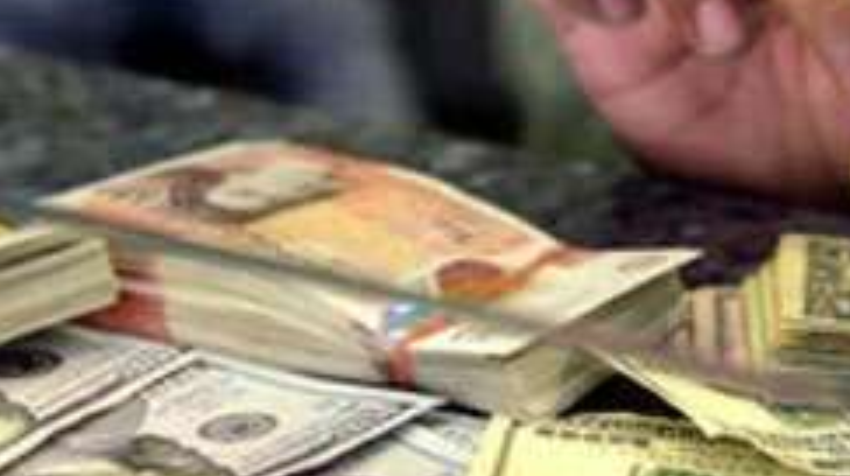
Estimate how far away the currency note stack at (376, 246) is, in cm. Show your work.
Endpoints: (65, 197), (662, 332)
Real span ≈ 20.4 cm
Apparent span = sqrt((662 - 65)^2 + (332 - 197)^2) = 612 px
Focal length ≈ 2390 px
Distance = focal length * real span / apparent span = 2390 * 20.4 / 612 = 79.7 cm
